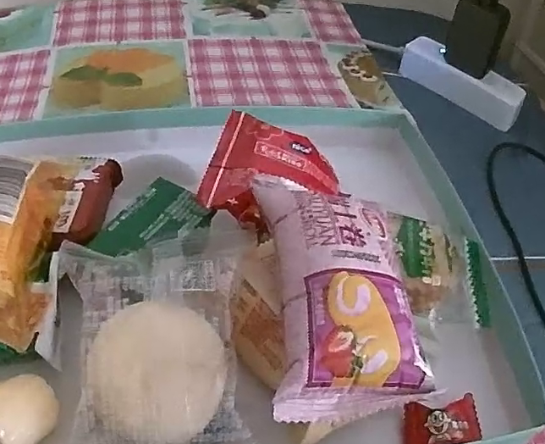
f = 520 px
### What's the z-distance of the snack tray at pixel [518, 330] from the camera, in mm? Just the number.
238

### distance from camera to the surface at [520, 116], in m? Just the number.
0.455

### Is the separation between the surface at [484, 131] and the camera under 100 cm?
Yes

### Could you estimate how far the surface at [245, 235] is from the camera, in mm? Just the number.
264

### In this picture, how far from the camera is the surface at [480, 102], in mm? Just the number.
431

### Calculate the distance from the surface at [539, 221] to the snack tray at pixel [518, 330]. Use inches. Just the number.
5.7

